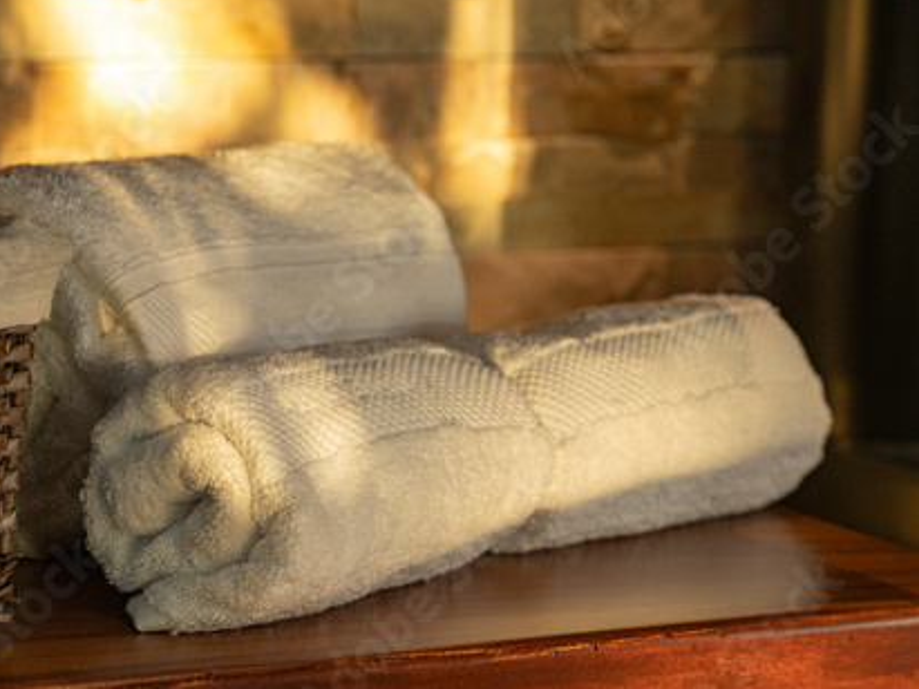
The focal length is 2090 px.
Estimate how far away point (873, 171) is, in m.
1.226
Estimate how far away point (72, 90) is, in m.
1.218
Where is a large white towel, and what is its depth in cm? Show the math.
Position in the image: (441, 452)
Edges: (86, 520), (817, 385)
Apparent size = √((817 − 86)² + (520 − 385)²) = 743 px
Real size ≈ 35.0 cm
Depth = focal length × real size / apparent size = 2090 × 35.0 / 743 = 98.5 cm
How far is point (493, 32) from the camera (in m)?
1.292
